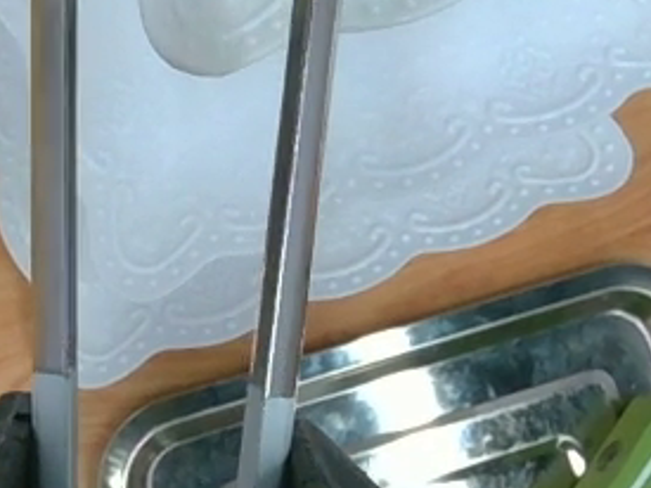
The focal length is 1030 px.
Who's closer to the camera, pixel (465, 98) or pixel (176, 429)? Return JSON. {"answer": "pixel (465, 98)"}
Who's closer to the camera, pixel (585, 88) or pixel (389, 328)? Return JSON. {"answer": "pixel (585, 88)"}
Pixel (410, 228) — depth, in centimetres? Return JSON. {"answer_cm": 41.9}
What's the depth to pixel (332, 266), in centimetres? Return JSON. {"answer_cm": 40.7}
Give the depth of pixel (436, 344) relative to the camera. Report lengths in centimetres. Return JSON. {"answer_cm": 42.7}
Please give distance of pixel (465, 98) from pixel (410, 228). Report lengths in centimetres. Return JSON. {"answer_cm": 12.1}
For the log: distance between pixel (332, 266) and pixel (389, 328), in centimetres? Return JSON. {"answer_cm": 4.1}
